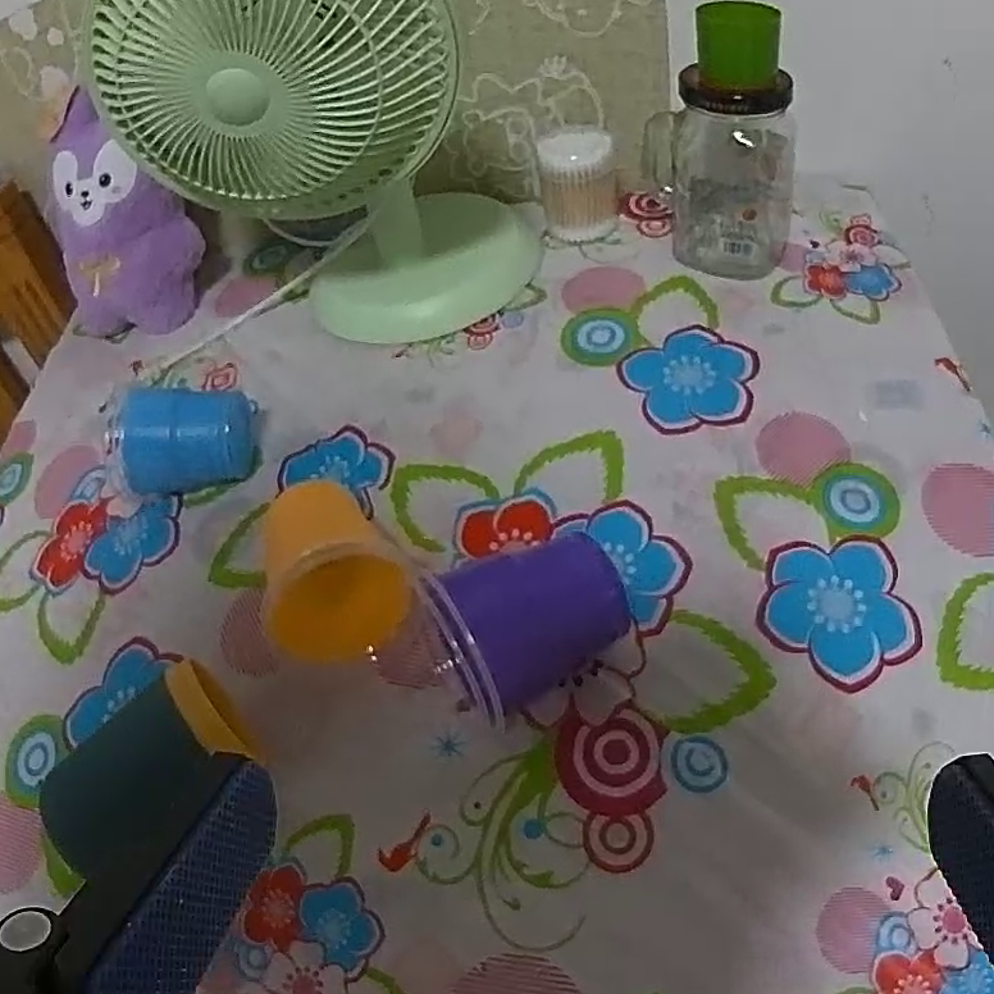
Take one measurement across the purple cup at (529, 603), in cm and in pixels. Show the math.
True size ≈ 5.9 cm
Opposite edges: (507, 550), (563, 681)
Apparent size = √((563 - 507)² + (681 - 550)²) = 142 px
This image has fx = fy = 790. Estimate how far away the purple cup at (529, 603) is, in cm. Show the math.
Distance = focal length × true size / apparent size = 790 × 5.9 / 142 = 32.8 cm
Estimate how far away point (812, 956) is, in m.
0.275
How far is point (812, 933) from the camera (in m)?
0.280
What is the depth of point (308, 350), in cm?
51.6
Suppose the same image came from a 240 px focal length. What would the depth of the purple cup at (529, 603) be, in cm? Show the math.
Distance = focal length × true size / apparent size = 240 × 5.9 / 142 = 10.0 cm
